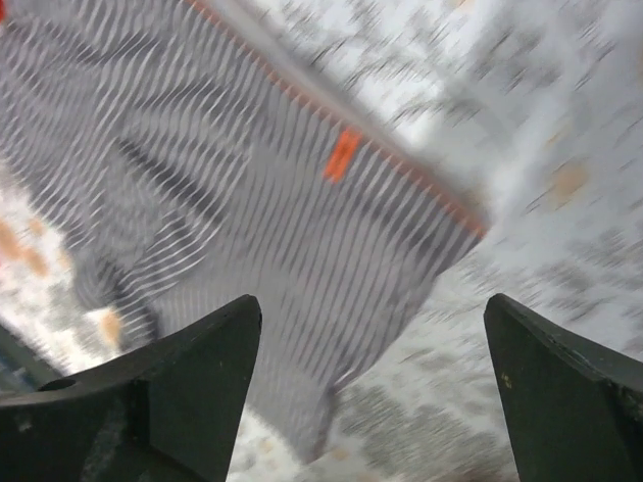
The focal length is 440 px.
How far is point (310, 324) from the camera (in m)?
0.287
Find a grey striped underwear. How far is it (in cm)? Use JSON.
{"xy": [221, 188], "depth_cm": 27.8}
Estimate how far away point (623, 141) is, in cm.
18.3
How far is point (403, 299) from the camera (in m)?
0.252
